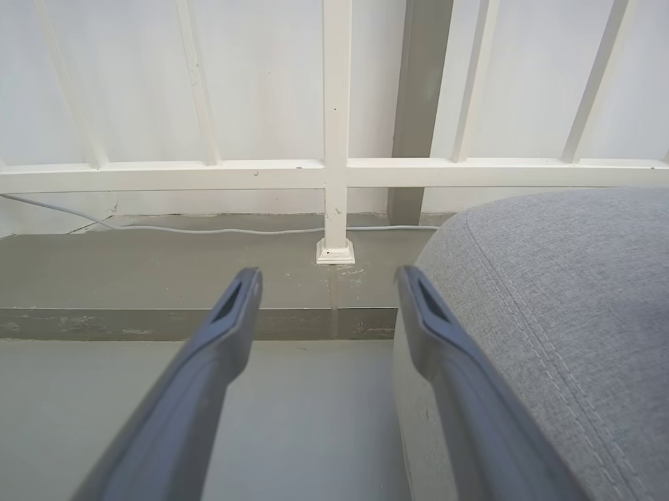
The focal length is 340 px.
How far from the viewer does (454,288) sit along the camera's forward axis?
0.252 meters

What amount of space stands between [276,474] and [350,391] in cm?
15.0

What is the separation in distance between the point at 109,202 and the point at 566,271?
0.946m

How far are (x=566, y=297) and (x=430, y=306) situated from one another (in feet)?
0.462

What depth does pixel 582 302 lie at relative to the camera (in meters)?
0.184

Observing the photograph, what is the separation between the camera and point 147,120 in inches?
29.38

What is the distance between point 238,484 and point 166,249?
466 mm

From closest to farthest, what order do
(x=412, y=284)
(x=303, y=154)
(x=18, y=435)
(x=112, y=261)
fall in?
(x=412, y=284) < (x=18, y=435) < (x=112, y=261) < (x=303, y=154)

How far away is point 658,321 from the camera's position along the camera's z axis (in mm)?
163

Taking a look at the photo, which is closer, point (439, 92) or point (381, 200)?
point (439, 92)

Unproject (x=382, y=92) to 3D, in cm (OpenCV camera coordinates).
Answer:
(10.6, -34.9, 75.0)

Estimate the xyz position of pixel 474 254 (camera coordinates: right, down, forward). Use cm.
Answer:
(10.2, 0.3, 25.3)

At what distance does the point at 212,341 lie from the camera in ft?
0.254

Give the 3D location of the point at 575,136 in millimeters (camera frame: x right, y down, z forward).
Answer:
(394, -186, 564)

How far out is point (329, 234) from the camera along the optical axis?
629mm

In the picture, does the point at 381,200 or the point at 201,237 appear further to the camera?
the point at 381,200

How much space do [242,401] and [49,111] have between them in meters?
0.759

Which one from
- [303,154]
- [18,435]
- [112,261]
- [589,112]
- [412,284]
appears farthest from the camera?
[303,154]

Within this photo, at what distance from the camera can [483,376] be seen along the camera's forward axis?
2.79 inches

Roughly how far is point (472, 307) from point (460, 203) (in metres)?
0.658

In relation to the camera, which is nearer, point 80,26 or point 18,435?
point 18,435

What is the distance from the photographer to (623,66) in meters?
0.726

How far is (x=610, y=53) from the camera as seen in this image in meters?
0.492
